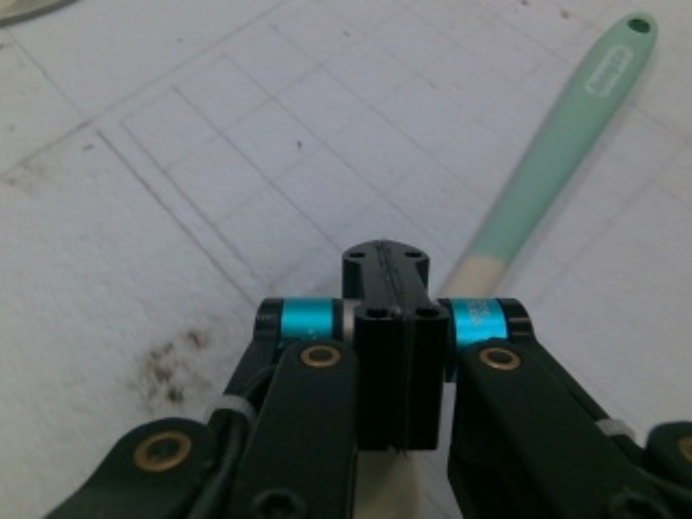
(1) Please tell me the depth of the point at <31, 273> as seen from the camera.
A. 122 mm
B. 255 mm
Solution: A
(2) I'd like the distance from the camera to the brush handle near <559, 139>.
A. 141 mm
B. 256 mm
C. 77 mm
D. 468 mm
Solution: A
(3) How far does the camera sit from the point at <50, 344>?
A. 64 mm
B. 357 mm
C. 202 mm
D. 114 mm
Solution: D
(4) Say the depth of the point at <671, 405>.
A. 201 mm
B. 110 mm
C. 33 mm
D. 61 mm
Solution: B
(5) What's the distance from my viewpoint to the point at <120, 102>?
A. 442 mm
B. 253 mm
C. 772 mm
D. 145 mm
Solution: D
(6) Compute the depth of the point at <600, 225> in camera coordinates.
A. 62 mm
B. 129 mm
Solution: B
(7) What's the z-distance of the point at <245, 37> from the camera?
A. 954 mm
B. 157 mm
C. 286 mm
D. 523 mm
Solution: B
